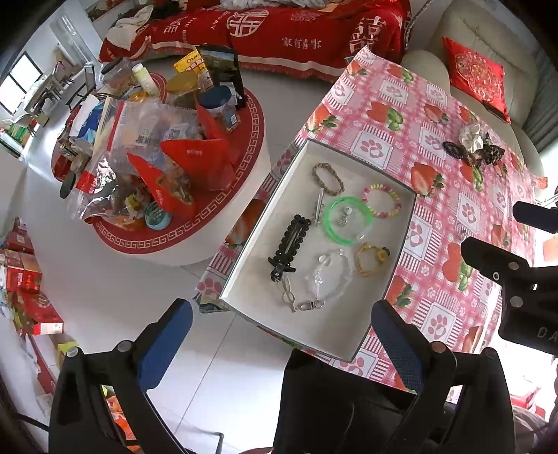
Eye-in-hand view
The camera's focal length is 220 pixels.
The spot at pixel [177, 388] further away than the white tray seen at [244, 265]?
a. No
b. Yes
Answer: b.
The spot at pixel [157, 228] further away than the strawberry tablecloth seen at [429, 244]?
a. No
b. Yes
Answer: b.
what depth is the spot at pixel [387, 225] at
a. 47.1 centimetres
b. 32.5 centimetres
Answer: b.
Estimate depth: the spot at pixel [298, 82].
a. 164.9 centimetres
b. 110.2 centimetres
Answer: b.
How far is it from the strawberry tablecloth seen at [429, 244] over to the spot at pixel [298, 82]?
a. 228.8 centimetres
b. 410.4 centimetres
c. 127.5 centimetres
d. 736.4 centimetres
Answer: c.
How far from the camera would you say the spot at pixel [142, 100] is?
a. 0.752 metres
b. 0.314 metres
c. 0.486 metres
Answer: c.
